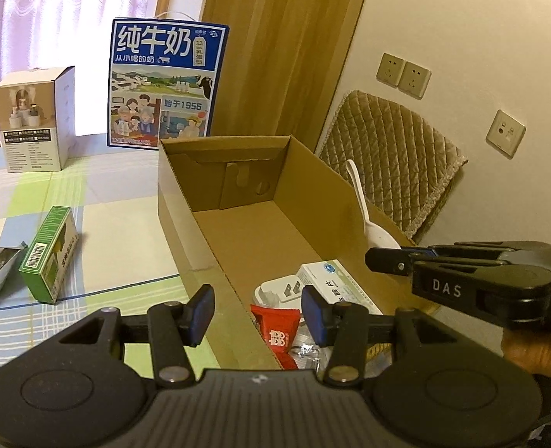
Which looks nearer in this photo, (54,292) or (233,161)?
(54,292)

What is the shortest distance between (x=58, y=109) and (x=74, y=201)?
0.583 feet

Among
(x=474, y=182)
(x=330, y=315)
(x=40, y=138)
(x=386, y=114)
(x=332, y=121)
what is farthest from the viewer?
(x=332, y=121)

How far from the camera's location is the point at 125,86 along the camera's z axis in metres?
0.47

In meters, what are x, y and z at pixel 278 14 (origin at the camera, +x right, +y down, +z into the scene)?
(0.015, -0.551, 0.620)

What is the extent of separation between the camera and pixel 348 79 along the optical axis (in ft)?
2.80

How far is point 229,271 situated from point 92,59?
1324 millimetres

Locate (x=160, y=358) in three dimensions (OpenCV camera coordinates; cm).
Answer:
(-2.9, 3.5, 6.4)

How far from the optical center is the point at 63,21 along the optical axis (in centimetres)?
79.6

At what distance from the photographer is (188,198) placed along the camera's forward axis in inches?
16.60

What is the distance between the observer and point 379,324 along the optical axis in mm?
90

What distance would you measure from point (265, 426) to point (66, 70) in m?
0.60

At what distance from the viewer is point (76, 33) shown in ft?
2.88

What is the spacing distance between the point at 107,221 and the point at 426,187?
2.240ft

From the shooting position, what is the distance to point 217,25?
430mm

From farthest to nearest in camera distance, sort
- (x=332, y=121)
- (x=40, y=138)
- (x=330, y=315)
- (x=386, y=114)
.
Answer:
(x=332, y=121)
(x=386, y=114)
(x=40, y=138)
(x=330, y=315)

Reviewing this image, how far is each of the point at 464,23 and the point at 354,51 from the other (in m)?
0.40

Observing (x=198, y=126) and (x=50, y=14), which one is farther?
(x=50, y=14)

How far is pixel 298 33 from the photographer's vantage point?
68.7 cm

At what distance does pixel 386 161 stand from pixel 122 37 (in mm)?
699

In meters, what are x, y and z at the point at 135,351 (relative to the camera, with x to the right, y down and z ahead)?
(-0.144, 0.135, 0.256)

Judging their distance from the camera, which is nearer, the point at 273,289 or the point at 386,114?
the point at 273,289

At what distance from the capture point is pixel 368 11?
705mm
